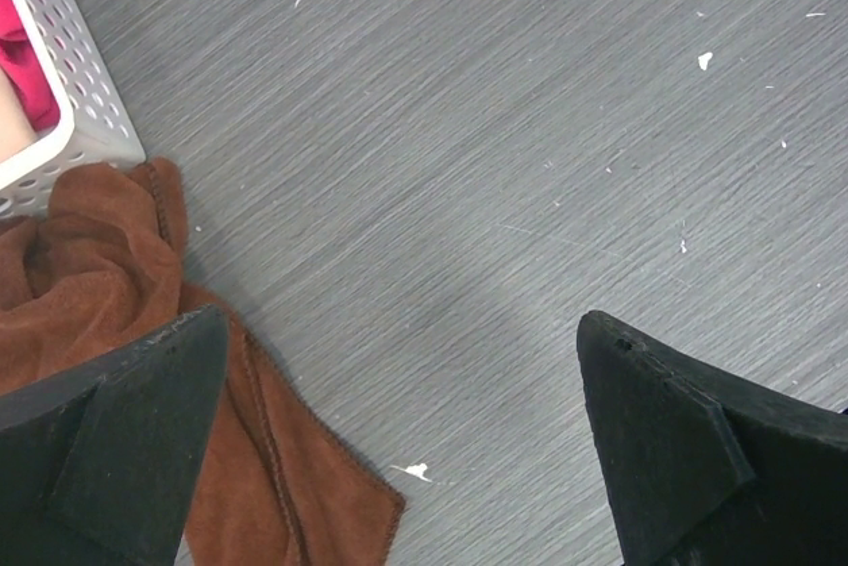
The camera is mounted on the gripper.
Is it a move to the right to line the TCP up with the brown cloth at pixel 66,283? No
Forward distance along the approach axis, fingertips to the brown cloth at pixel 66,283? 8.3 centimeters
